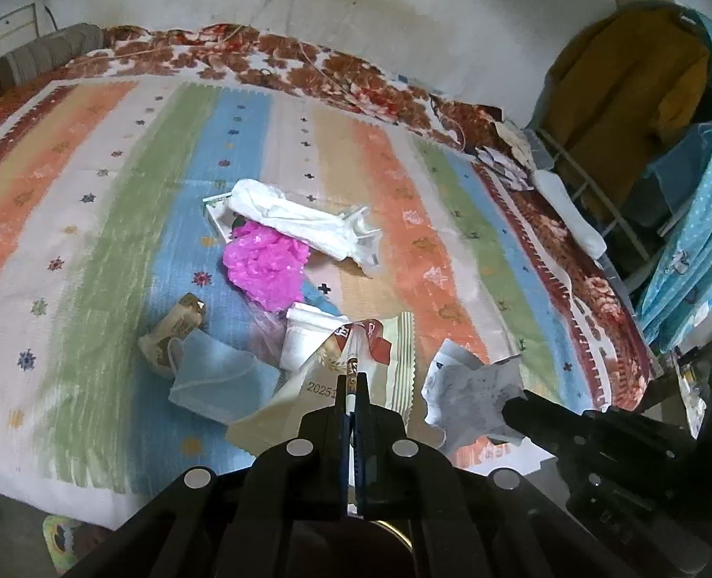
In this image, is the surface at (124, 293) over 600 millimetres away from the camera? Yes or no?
no
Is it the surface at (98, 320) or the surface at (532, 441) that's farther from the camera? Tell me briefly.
Probably the surface at (98, 320).
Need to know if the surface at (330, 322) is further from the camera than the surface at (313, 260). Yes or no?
no
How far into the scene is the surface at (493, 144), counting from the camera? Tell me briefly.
Around 1051 millimetres.
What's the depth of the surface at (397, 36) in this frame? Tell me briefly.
About 897 millimetres from the camera.
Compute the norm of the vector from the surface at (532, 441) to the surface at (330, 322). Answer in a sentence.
It's about 221 millimetres.
